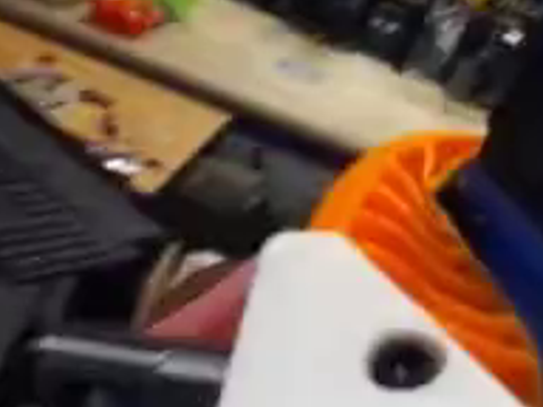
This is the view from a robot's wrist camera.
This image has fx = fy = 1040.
[request] Is it the spot at pixel 128,371 or the spot at pixel 46,148 that's farther from the camera?
[reply] the spot at pixel 46,148
[request] Estimate the distance from the camera to the spot at pixel 309,134.
[reply] 223cm
[request] how far away is the spot at pixel 46,21 from the camera in this shot
[reply] 221cm
[request] Can you tell me which is farther away, the spot at pixel 97,26 or the spot at pixel 224,187?
[reply] the spot at pixel 224,187
[request] Determine whether the spot at pixel 86,244 is located at a distance greater than 56cm from the camera.
[reply] yes
